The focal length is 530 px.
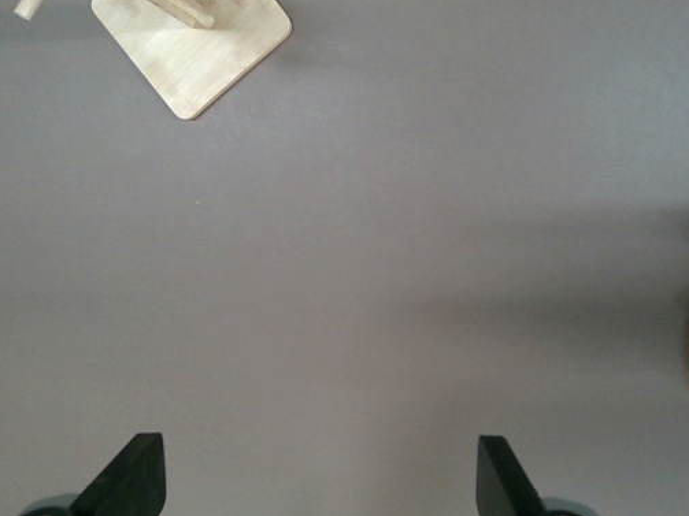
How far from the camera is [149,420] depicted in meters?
0.668

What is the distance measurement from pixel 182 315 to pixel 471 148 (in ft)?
1.269

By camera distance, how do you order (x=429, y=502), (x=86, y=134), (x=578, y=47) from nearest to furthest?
(x=578, y=47) → (x=86, y=134) → (x=429, y=502)

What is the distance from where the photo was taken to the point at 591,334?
0.599m

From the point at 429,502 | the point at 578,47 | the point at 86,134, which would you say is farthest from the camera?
the point at 429,502

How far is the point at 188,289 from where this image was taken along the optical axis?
0.632 m

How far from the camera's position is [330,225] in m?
0.603

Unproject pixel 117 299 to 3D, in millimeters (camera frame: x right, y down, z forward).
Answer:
(-274, 50, 642)

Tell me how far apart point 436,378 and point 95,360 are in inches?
16.52

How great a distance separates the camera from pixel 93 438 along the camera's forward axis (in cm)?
68.0

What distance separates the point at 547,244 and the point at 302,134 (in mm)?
297

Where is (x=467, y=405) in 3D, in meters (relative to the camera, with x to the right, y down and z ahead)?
(0.147, 0.176, 0.627)

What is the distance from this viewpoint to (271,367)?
640mm

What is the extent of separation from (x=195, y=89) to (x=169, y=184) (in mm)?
110

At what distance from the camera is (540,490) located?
2.095 feet

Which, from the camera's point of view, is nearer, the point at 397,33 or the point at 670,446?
the point at 397,33

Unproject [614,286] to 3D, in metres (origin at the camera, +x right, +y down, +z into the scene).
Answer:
(0.303, 0.032, 0.587)

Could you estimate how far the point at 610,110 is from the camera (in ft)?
1.818

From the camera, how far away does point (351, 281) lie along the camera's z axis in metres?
0.613

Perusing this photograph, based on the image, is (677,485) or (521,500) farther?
(677,485)

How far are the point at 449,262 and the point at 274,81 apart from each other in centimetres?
27.8

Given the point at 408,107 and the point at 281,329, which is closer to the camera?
the point at 408,107

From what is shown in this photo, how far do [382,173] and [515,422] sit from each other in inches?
13.15
